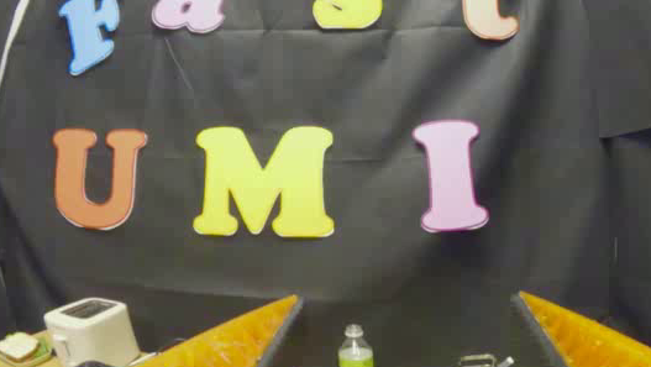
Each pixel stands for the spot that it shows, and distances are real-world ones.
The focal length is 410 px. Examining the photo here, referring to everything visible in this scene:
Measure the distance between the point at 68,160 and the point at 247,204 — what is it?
56.4 cm

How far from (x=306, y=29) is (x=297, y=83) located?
18.9 centimetres

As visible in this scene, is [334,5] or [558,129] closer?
[558,129]

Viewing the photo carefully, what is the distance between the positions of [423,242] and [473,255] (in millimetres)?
134

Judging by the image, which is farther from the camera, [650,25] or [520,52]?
[520,52]

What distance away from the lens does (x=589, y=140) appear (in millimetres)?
896

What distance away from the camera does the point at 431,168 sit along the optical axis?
37.62 inches

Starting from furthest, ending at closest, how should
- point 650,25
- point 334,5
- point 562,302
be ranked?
point 334,5, point 562,302, point 650,25

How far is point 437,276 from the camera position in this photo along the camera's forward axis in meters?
0.935

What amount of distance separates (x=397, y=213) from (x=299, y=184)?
256 millimetres

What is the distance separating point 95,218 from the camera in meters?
0.976

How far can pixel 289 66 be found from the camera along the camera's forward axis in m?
1.036

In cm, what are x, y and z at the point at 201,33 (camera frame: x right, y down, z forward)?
(-37.6, -47.1, 104.0)

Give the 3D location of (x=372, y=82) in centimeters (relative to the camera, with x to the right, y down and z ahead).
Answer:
(11.8, -30.0, 100.6)

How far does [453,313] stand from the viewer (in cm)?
92.1

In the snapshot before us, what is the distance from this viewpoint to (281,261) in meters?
0.983

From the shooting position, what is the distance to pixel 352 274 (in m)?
0.961

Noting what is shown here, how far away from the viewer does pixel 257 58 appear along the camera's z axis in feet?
3.428

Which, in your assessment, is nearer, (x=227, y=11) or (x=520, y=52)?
(x=520, y=52)

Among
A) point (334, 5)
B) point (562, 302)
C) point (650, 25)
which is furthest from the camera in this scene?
point (334, 5)

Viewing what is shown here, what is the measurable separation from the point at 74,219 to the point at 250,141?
581 millimetres

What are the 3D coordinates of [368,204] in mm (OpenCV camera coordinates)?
(105, 59, 976)

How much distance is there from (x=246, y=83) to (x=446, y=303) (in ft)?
2.735
